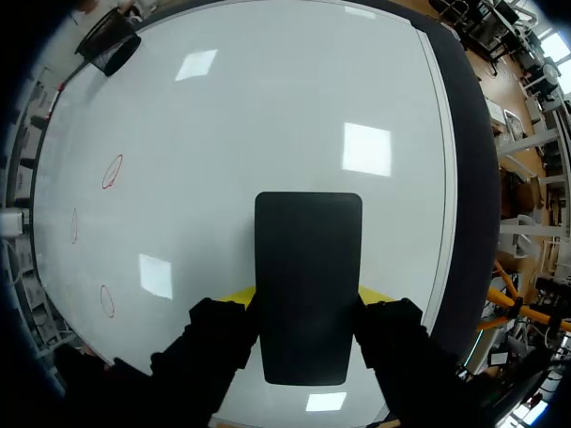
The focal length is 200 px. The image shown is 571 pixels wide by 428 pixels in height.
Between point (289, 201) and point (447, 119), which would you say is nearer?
point (289, 201)

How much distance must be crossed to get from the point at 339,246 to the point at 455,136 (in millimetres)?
177

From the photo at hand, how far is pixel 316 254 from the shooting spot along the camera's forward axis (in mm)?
83

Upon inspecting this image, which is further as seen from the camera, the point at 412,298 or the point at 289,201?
the point at 412,298

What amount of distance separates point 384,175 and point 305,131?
68 millimetres

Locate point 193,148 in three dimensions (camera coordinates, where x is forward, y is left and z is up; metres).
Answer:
(0.143, 0.075, 0.053)

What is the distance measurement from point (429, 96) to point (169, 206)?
26.4 cm

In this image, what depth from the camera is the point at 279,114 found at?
139 mm

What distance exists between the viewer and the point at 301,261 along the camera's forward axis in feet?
0.275

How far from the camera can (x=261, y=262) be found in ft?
0.280

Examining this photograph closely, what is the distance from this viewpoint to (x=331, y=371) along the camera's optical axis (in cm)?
7.9

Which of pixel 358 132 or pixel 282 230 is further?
pixel 358 132

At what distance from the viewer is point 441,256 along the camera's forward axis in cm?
13.1

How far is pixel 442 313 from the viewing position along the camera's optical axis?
0.131 metres

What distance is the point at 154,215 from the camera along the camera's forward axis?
14.4cm

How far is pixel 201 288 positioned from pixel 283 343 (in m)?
0.089

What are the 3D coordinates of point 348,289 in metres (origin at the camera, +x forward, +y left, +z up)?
(0.082, -0.028, -0.034)
